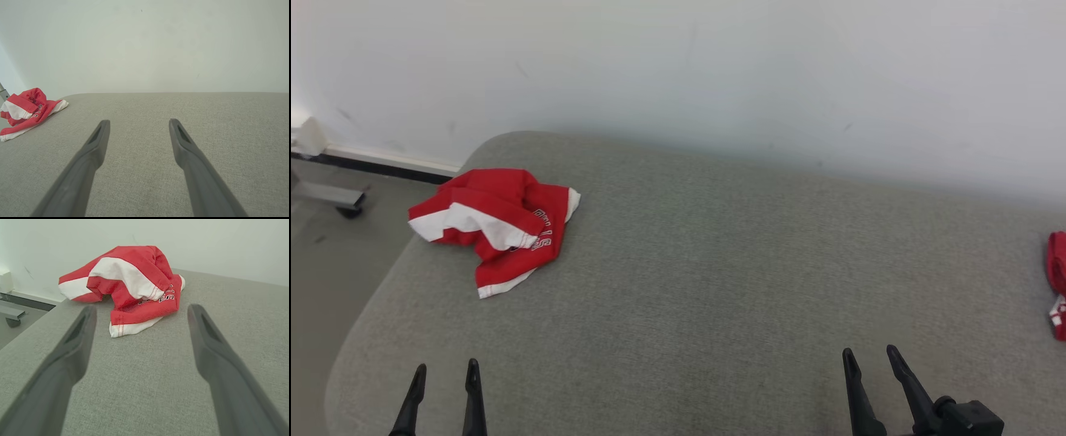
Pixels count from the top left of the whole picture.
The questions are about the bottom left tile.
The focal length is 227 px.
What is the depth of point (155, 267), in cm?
35.5
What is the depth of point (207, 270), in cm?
68.9
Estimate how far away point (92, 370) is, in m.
0.273
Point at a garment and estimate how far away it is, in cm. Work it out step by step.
Pixel: (130, 284)
Endpoints: (105, 253), (145, 328)
Apparent size = sqrt((145 - 105)^2 + (328 - 253)^2) = 85 px
Actual size ≈ 13.5 cm
Distance = focal length * actual size / apparent size = 227 * 13.5 / 85 = 36.1 cm
